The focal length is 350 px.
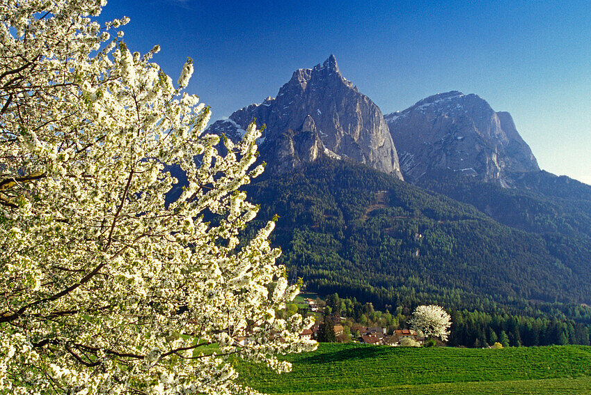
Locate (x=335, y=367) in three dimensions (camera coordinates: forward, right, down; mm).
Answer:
(39645, 4555, 19743)

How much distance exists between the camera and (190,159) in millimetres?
6862

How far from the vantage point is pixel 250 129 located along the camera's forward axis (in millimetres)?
7421

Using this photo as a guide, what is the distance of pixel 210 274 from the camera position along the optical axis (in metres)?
5.64

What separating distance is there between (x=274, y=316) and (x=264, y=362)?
967 mm

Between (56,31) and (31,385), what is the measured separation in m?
6.50

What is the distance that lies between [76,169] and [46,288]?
2.11 m

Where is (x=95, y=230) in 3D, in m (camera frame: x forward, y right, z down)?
(5.66, -3.42, 0.57)

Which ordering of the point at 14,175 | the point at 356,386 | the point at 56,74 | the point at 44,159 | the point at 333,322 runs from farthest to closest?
the point at 333,322 → the point at 356,386 → the point at 56,74 → the point at 14,175 → the point at 44,159

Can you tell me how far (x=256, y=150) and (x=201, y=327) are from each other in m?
3.91

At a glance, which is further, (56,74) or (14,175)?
(56,74)

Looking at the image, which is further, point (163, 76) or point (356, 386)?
point (356, 386)

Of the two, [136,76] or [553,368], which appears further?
[553,368]

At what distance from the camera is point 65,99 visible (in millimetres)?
6832

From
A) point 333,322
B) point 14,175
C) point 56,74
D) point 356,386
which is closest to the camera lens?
point 14,175

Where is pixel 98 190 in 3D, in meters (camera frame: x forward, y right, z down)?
(5.15, -3.05, -0.10)

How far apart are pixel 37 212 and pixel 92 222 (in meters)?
0.79

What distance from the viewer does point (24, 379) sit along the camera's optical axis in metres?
4.90

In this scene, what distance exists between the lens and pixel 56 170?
4814 millimetres

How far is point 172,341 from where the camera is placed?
7.14 meters

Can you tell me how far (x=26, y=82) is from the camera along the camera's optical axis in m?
6.94

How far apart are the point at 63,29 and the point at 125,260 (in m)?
5.03

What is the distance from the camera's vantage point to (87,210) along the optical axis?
16.8 ft
